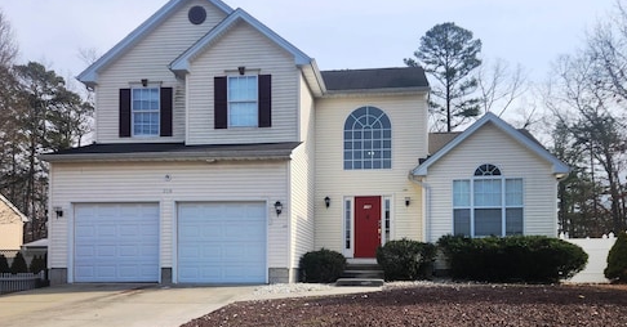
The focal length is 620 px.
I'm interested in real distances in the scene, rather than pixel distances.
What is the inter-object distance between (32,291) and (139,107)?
6.00 metres

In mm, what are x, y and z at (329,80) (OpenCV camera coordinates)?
(552, -2824, 20919)

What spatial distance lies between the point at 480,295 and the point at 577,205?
28.4 meters

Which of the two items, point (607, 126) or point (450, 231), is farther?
point (607, 126)

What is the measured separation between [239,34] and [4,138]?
8.18 m

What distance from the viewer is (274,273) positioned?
51.7ft

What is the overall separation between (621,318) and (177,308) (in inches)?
300

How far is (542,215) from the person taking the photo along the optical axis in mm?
17177

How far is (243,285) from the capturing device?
51.2ft

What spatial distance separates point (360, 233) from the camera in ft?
64.2

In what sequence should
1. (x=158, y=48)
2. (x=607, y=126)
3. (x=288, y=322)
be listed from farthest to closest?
(x=607, y=126) > (x=158, y=48) > (x=288, y=322)

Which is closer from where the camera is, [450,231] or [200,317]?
[200,317]

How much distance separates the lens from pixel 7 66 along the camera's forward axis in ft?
64.4

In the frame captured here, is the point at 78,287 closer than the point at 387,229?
Yes

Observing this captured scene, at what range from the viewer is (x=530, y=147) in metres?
17.2

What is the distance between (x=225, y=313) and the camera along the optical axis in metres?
10.7

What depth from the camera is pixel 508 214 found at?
57.3 feet

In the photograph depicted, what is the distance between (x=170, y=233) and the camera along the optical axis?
53.3ft

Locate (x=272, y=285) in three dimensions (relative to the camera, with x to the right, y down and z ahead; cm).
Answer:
(-100, 302, 1537)

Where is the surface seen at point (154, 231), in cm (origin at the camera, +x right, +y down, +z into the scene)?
(-418, 178, 1643)

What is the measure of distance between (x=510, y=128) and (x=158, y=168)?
32.2 ft

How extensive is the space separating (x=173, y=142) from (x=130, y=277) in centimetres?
397

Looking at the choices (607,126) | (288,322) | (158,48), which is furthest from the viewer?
(607,126)
